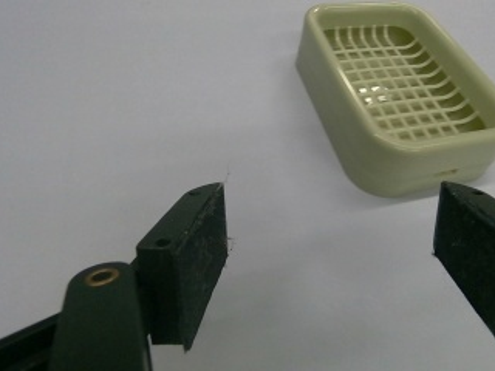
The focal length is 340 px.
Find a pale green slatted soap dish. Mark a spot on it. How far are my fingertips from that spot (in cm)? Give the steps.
Where the fingertips would meet: at (325, 208), depth ~ 11.4 cm
Pale green slatted soap dish: at (418, 118), depth ~ 17.7 cm
Ahead = object depth - fingertip depth = 17.7 - 11.4 = 6.3 cm
Right of the fingertips ~ 5.4 cm
Down from the fingertips ~ -4.3 cm
Distance = sqrt(ahead**2 + right**2 + down**2) = sqrt(6.3**2 + 5.4**2 + (-4.3)**2) = 9.3 cm
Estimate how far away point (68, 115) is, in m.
0.171
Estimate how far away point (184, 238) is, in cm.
7.1
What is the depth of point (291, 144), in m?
0.178
